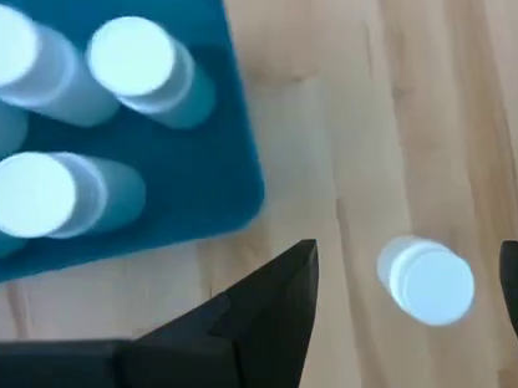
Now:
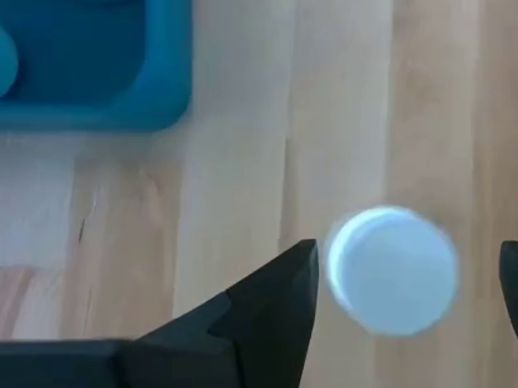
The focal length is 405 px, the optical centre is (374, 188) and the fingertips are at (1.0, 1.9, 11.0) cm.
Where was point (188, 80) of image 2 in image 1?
[260, 177]
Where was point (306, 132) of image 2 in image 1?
[350, 191]
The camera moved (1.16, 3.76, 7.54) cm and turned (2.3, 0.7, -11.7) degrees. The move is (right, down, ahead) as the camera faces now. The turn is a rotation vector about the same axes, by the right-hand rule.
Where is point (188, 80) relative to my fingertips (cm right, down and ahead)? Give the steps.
Match in image 1: (260, 177)
Lens distortion: small
Without the rotation = (260, 177) rotated by (-2.3, -0.7, 11.7) degrees = (258, 170)
Shift in y = 170 - 80 = 90 px
Pixels from centre = 170 - 188 = -18 px
Depth = (focal length * move down - pixels from centre * move ahead) / shift = (405 * 3.76 - (-18) * 7.54) / 90 = (1522.8 - (-135.72)) / 90 = 1658.52 / 90 = 18.4 cm
Right of the camera = (x - centre x) * depth / focal length = (188 - 374) * 18.4 / 405 = -8.5 cm
Down from the camera = (y - centre y) * depth / focal length = (80 - 188) * 18.4 / 405 = -4.9 cm
Offset = (right, down, depth) - fingertips = (-8.5, -4.9, 18.4) - (1.0, 1.9, 11.0) = (-9.5, -6.8, 7.4) cm
Between the fingers? no
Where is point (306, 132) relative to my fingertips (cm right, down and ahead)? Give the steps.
Match in image 1: (350, 191)
Lens distortion: small
Without the rotation = (350, 191) rotated by (-2.3, -0.7, 11.7) degrees = (343, 202)
Shift in y = 202 - 132 = 70 px
Pixels from centre = 202 - 188 = 14 px
Depth = (focal length * move down - pixels from centre * move ahead) / shift = (405 * 3.76 - 14 * 7.54) / 70 = (1522.8 - 105.56) / 70 = 1417.24 / 70 = 20.2 cm
Right of the camera = (x - centre x) * depth / focal length = (306 - 374) * 20.2 / 405 = -3.4 cm
Down from the camera = (y - centre y) * depth / focal length = (132 - 188) * 20.2 / 405 = -2.8 cm
Offset = (right, down, depth) - fingertips = (-3.4, -2.8, 20.2) - (1.0, 1.9, 11.0) = (-4.4, -4.7, 9.2) cm
Between the fingers? no
